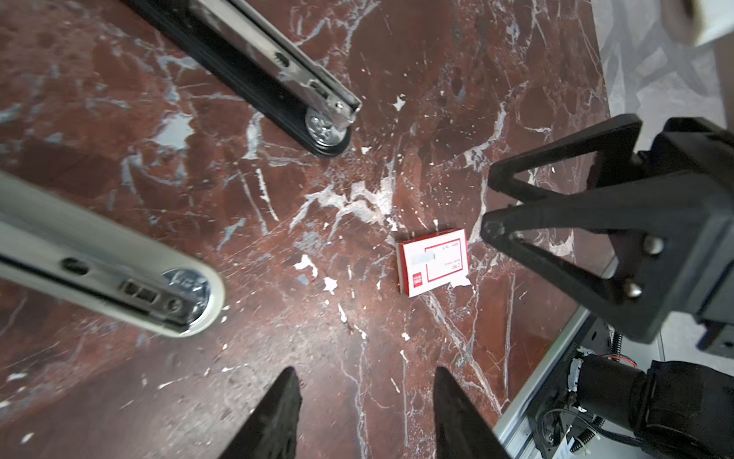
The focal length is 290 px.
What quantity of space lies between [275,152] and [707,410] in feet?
1.373

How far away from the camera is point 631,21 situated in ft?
1.394

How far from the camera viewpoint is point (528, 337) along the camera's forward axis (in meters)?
0.338

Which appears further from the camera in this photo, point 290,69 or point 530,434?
point 530,434

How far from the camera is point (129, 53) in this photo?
142 millimetres

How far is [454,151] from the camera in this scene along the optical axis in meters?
0.267

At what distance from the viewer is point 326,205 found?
201mm

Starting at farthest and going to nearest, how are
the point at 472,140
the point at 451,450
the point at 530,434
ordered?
the point at 530,434 > the point at 472,140 > the point at 451,450

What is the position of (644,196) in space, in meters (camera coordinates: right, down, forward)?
(0.104, -0.012, 0.110)

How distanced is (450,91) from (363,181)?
0.123 m

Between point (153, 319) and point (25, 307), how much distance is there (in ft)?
0.179

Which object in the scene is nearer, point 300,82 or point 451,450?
point 451,450

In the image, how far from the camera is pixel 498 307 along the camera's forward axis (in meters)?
0.308

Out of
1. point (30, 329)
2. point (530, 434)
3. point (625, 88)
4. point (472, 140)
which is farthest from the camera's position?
point (625, 88)

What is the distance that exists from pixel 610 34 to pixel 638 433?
0.504 meters

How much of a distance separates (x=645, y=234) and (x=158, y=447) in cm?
24.3

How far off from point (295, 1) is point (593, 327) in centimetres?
48.6

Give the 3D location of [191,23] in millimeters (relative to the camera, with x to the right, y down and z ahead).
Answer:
(-89, -98, 144)

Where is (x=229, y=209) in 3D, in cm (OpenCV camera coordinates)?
(-7.9, -1.1, 16.9)

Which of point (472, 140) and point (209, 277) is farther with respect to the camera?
point (472, 140)

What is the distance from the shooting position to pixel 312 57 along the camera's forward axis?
193 millimetres

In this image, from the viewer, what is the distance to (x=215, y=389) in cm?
16.9

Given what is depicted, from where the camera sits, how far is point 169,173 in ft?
0.502
